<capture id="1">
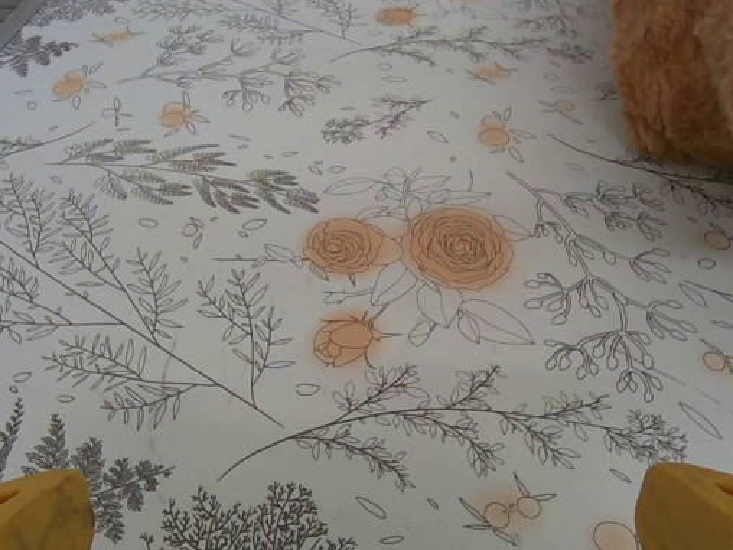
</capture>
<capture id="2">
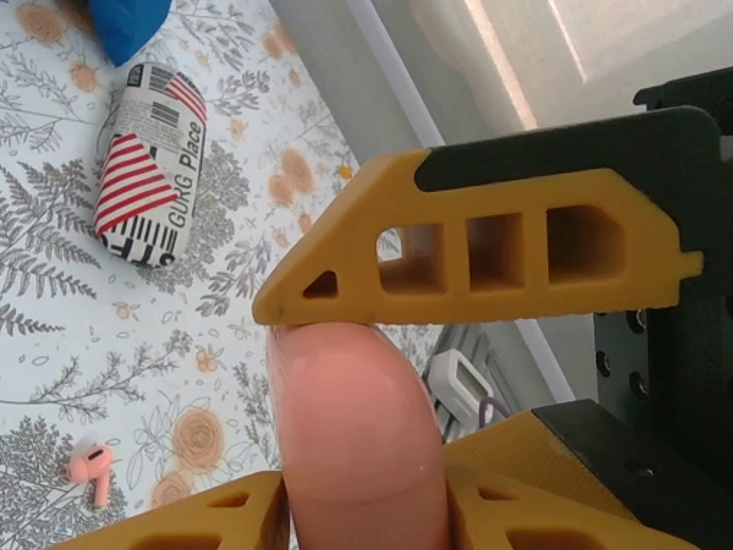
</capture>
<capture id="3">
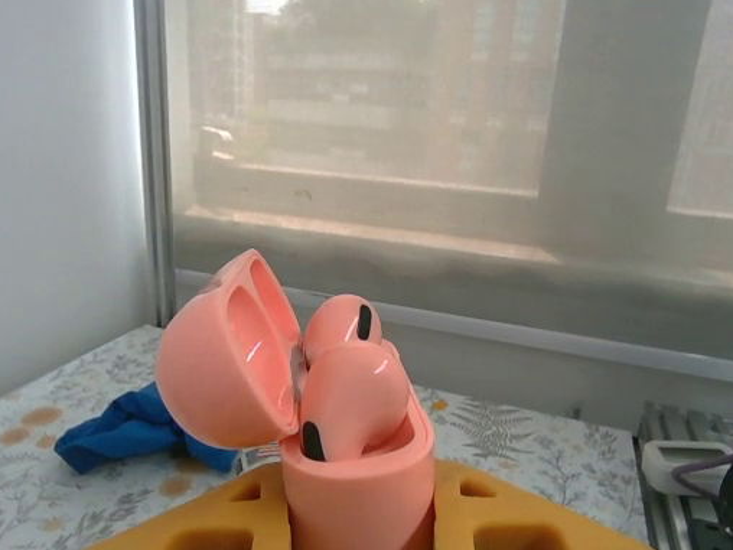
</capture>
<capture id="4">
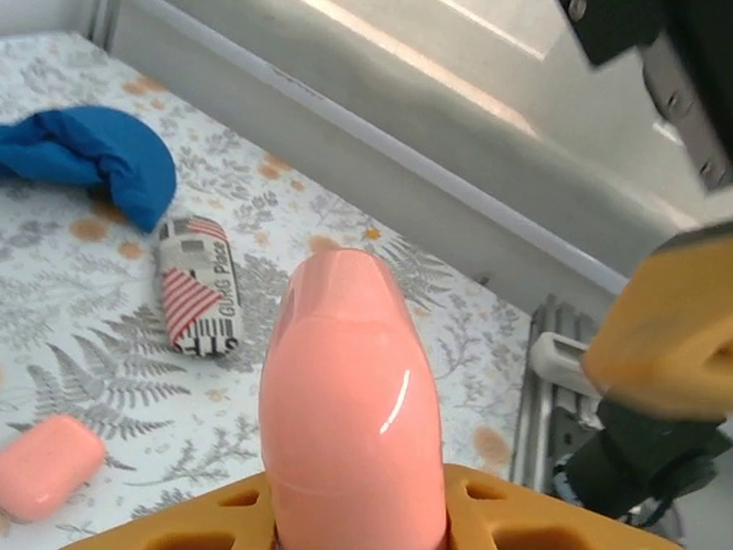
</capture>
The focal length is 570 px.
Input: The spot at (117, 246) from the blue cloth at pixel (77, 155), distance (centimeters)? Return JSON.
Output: {"estimate_cm": 8.9}
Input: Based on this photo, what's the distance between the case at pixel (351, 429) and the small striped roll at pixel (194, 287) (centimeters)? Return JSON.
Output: {"estimate_cm": 40.9}
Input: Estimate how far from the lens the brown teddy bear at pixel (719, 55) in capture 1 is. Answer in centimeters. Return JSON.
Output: {"estimate_cm": 18.0}
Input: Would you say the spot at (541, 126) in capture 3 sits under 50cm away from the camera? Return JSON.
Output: {"estimate": false}
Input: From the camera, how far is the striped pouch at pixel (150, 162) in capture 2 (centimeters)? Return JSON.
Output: {"estimate_cm": 35.9}
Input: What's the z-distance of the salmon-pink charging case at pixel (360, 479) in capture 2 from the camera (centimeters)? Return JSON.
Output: {"estimate_cm": 6.9}
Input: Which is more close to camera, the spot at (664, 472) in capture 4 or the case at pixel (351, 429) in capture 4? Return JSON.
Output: {"estimate": "case at pixel (351, 429) in capture 4"}
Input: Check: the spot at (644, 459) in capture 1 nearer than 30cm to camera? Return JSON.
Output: {"estimate": true}
